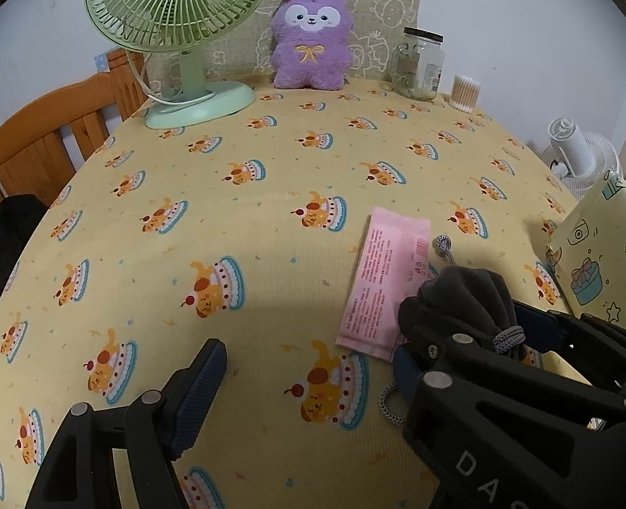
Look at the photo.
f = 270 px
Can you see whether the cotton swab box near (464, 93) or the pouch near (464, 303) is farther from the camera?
The cotton swab box.
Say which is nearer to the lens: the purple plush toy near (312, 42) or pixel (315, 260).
Pixel (315, 260).
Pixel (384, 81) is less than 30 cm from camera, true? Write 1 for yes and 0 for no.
0
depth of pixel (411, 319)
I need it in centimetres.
Around 11.2 cm.
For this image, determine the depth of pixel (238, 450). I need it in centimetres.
Around 8.9 cm.
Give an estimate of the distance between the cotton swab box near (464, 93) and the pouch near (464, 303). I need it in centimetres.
Around 51.1 cm.
